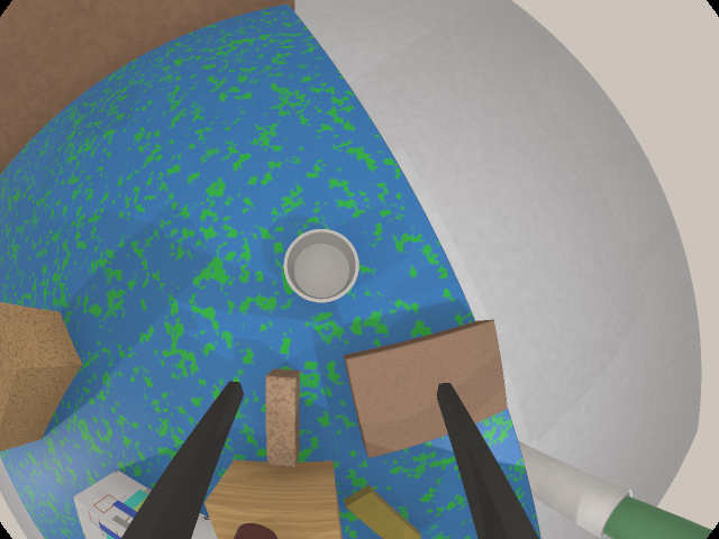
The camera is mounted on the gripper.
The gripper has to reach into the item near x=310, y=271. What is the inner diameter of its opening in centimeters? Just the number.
4.5
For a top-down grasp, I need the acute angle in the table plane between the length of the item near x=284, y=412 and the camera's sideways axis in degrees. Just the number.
88
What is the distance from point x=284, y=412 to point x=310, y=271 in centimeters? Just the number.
9.8
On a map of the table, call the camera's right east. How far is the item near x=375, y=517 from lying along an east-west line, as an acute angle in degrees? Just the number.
55
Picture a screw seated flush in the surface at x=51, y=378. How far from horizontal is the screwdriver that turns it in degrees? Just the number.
0
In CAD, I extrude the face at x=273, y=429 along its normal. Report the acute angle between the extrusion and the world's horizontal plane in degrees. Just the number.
90
